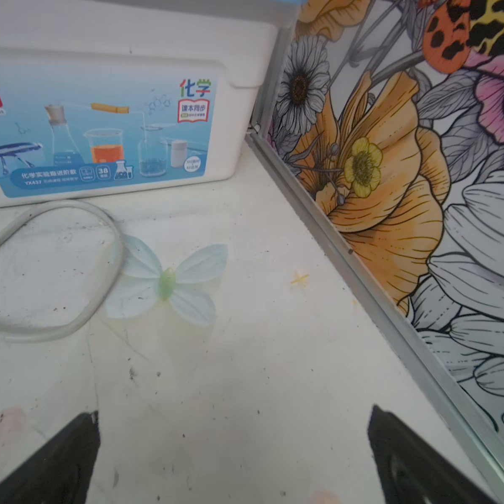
Give me the range from the camera to the blue-lidded box seen at (80, 127). Roughly is fine.
22 cm
End effector frame, image vertical: up or down toward the blue-lidded box seen at (80, 127)?
up
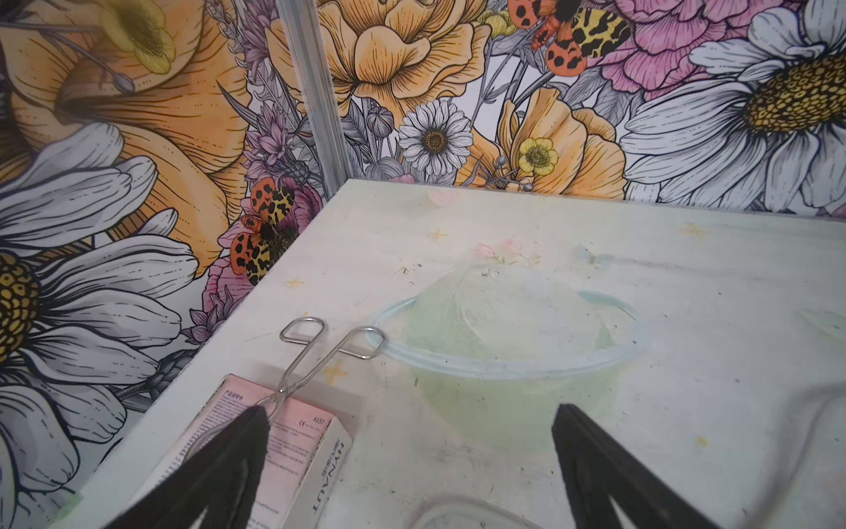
Give me the range from the camera to the pink box seen at (294, 439). Roughly is fine.
20 cm
End effector frame, image vertical: up or down toward the pink box seen at (294, 439)?
down
